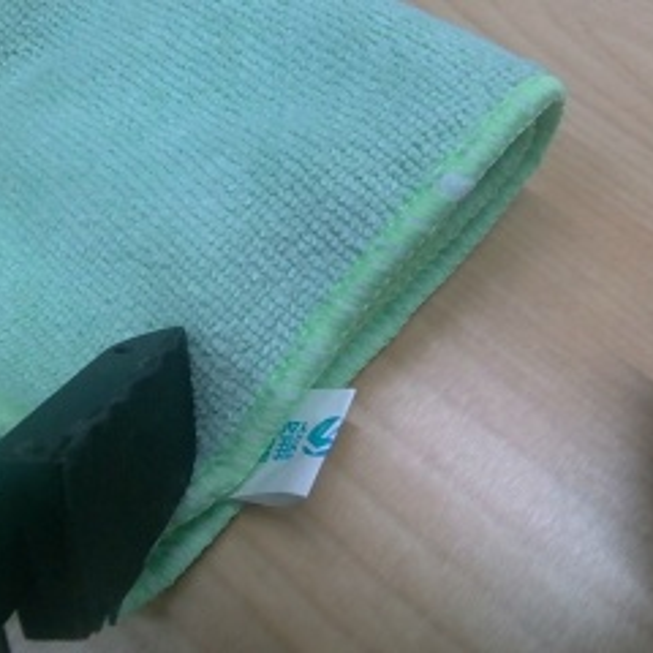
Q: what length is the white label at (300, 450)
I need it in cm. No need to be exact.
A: Approximately 2 centimetres.
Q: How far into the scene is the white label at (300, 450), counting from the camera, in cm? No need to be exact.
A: About 9 centimetres.
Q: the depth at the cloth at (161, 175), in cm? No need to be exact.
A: Close to 10 centimetres.
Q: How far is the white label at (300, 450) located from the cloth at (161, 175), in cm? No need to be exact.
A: My estimate is 5 centimetres.
